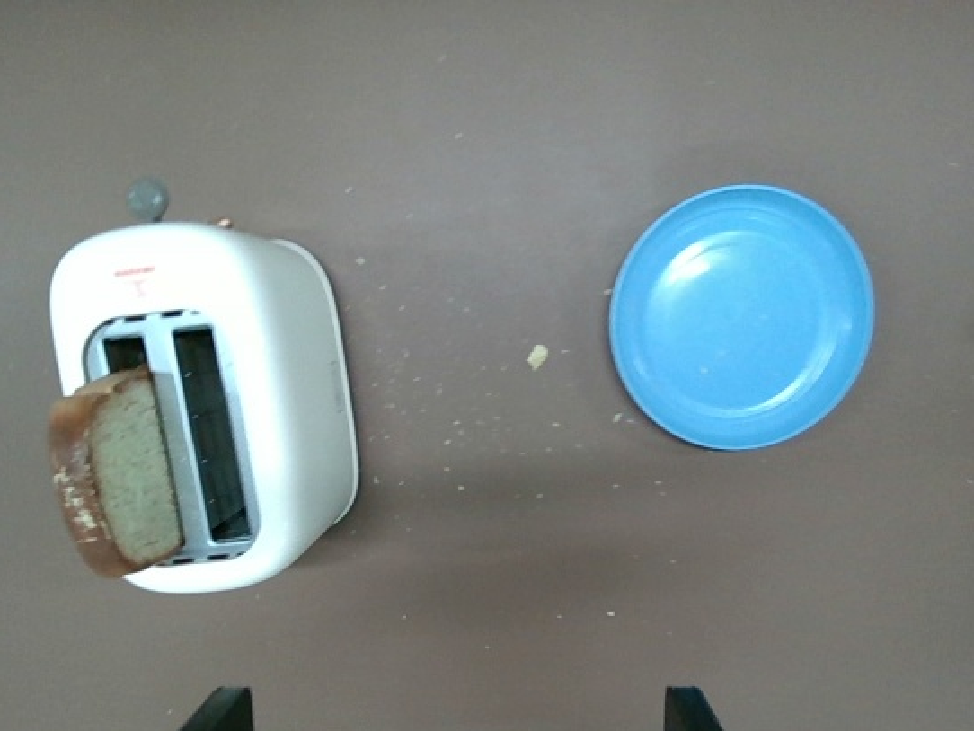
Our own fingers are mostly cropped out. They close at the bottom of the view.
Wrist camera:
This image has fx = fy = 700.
> how far forward along the gripper's axis is the top bread slice near (106, 435) relative to the finger tips
Give it in centimeters. Just the number.
19.4
> how far forward along the gripper's axis is the white toaster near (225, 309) relative to the finger tips
Give it in centimeters. Just the number.
24.1
> The top bread slice near (106, 435), left or right of the fingertips, and how much in centimeters? Just the number. Count right as positive.
-19.4
> Should the TCP slide left or right to align with the white toaster?
left
> To have my jaws aim straight at the white toaster, which way in my camera view: up or down?
up
